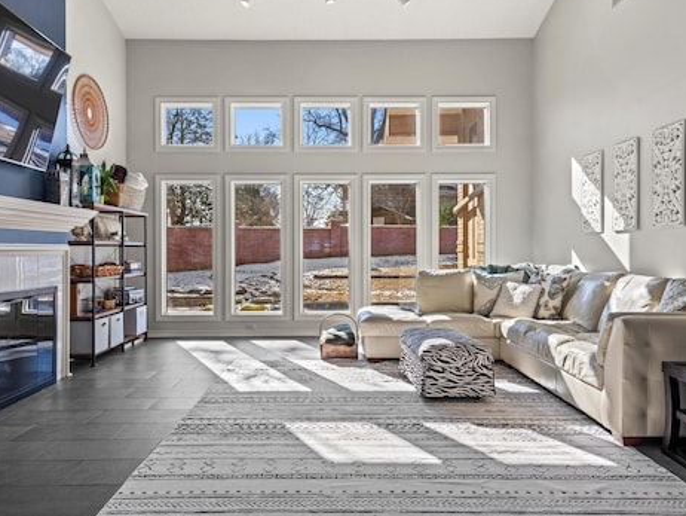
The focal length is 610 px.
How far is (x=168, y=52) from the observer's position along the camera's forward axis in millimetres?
7684

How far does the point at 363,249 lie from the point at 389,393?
3391 mm

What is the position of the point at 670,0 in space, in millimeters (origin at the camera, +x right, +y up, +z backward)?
(2502, 1963, -4556)

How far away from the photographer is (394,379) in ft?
16.6

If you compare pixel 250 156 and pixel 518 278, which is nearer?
pixel 518 278

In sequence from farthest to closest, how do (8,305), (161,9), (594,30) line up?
(161,9) → (594,30) → (8,305)

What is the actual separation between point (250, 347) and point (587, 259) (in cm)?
371

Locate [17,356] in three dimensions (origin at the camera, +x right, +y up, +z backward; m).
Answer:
(-2.43, -0.73, -4.59)

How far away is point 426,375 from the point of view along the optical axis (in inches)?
172

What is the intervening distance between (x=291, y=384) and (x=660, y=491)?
2847 mm

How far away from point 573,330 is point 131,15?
603 centimetres

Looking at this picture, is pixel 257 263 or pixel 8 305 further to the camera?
pixel 257 263

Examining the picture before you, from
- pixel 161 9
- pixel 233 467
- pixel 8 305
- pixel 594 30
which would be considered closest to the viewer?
pixel 233 467

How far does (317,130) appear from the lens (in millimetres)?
7805

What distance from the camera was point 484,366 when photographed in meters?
4.38

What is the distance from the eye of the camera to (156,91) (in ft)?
25.2

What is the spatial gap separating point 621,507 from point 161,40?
7.24 metres

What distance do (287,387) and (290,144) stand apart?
381 centimetres

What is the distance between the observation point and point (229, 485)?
2.89 m

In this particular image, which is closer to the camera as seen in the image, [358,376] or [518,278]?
[358,376]

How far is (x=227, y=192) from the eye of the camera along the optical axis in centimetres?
774

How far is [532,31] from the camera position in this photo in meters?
7.56

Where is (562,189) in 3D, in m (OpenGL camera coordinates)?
(2.48, 0.77, -6.81)
